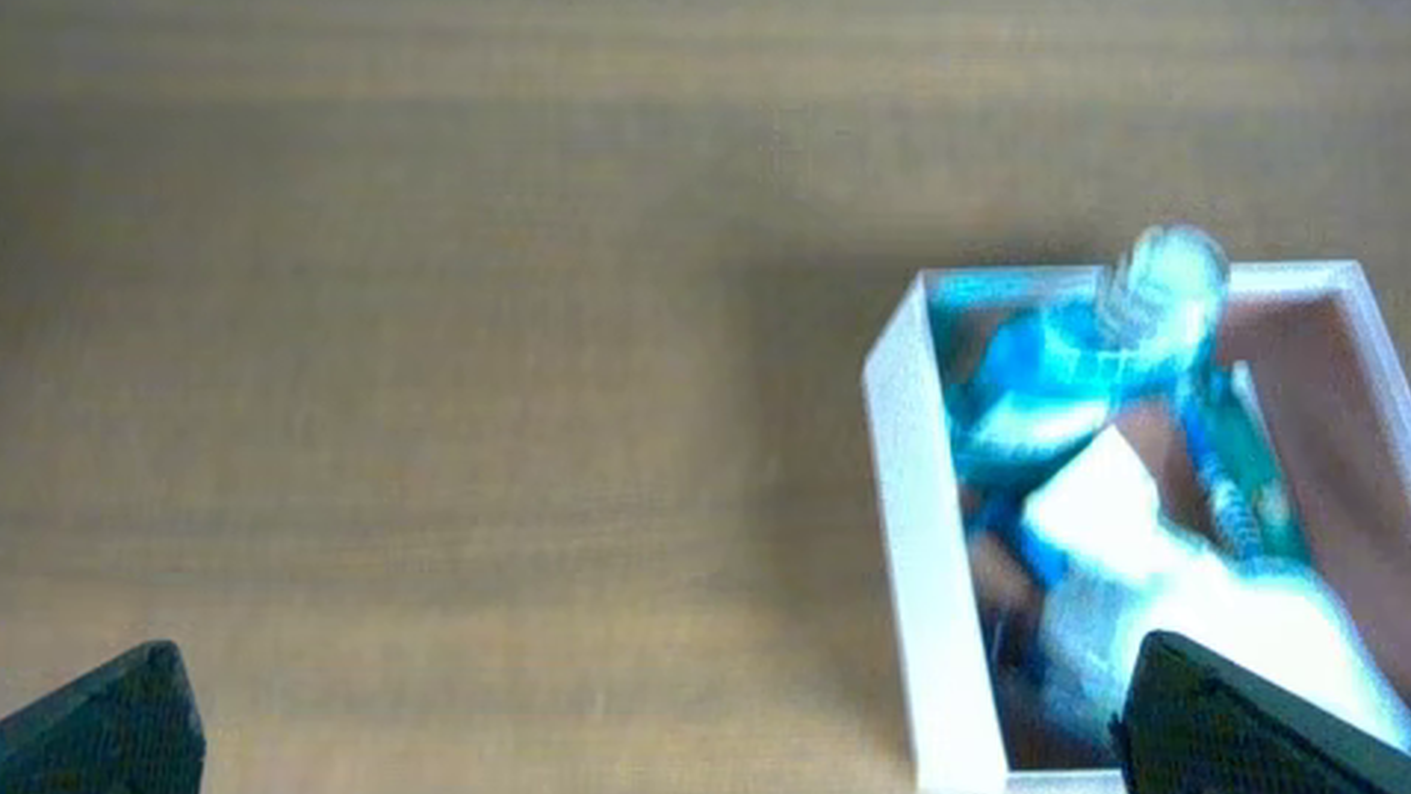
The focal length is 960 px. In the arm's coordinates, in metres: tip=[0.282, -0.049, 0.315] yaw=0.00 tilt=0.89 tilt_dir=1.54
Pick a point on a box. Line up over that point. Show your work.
Box: at (1385, 529)
Going straight down, the gripper lands at: (630, 770)
Gap right in the image ≈ 0.303 m
Gap up in the image ≈ 0.091 m
Image right, in the arm's axes = (cos(yaw), sin(yaw)) = (cos(0.00), sin(0.00)) = (1.000, 0.000)
Image up, in the arm's axes = (-sin(yaw), cos(yaw)) = (0.000, 1.000)
Move = gap right · image right + gap up · image up = 0.303 · (1.000, 0.000) + 0.091 · (0.000, 1.000) = (0.303, 0.091) m
Goal = tip + move = (0.282, -0.049) + (0.303, 0.091) = (0.585, 0.042) m
Length of the move = √(0.303² + 0.091²) = 0.316 m
Already lined up (within 0.02 m)? 0.316 ≥ 0.02, so no
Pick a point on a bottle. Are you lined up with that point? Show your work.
Bottle: at (1090, 352)
Going straight down, the gripper lands at: (630, 770)
Gap right in the image ≈ 0.154 m
Gap up in the image ≈ 0.132 m
Image right, in the arm's axes = (cos(yaw), sin(yaw)) = (cos(0.00), sin(0.00)) = (1.000, 0.000)
Image up, in the arm's axes = (-sin(yaw), cos(yaw)) = (0.000, 1.000)
Move = gap right · image right + gap up · image up = 0.154 · (1.000, 0.000) + 0.132 · (0.000, 1.000) = (0.154, 0.132) m
Goal = tip + move = (0.282, -0.049) + (0.154, 0.132) = (0.436, 0.083) m
Length of the move = √(0.154² + 0.132²) = 0.203 m
Lined up (within 0.02 m)? 0.203 ≥ 0.02, so no
